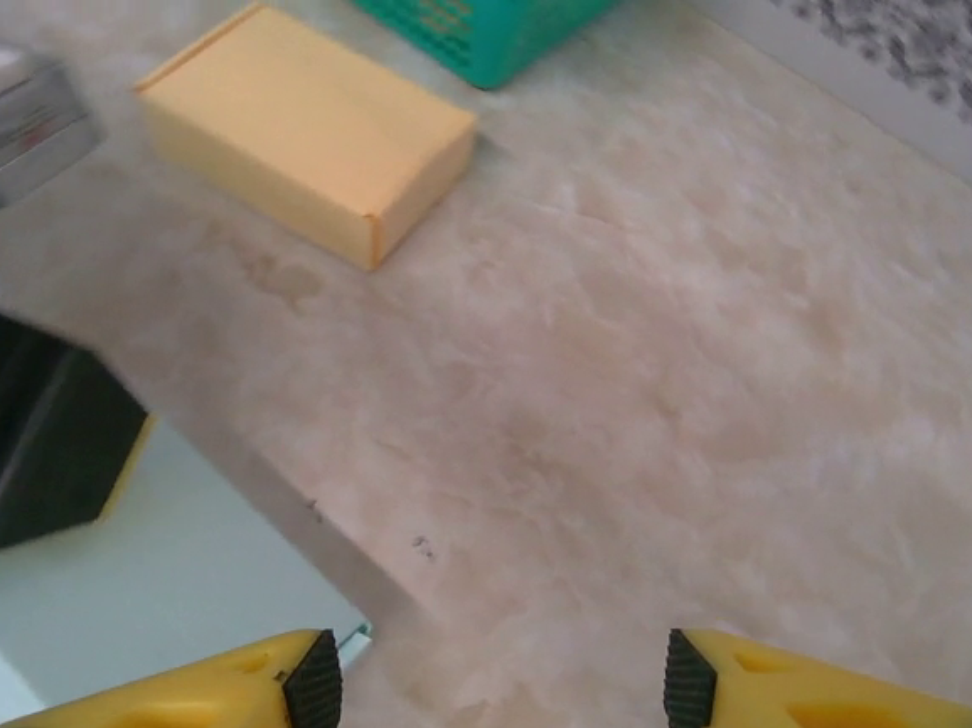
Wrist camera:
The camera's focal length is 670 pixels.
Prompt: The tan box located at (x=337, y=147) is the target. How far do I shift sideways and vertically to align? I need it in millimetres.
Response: left: 85, then up: 46

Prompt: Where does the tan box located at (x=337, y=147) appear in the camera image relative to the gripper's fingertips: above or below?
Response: above

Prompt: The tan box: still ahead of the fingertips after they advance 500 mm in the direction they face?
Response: no

